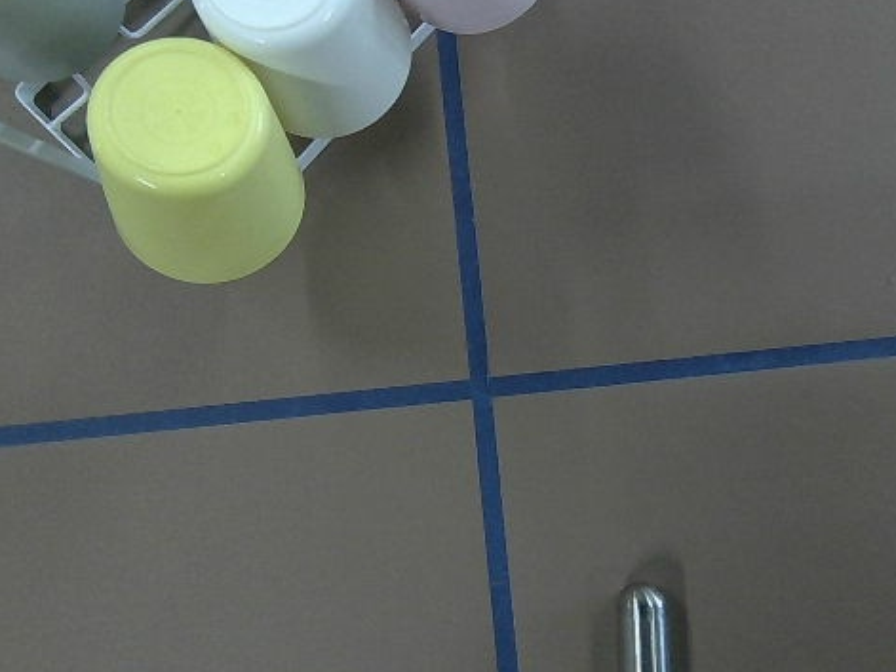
How wide do my fingers need to spread to hold the yellow cup at [194, 157], in centimeters?
=> Around 6.3cm.
What's the distance to the yellow cup at [194, 157] from the camera position, in centimeters?
=> Around 28.8cm.
Along whichever side is longest, how long is the yellow cup at [194, 157], in centimeters?
=> Around 9.3cm.
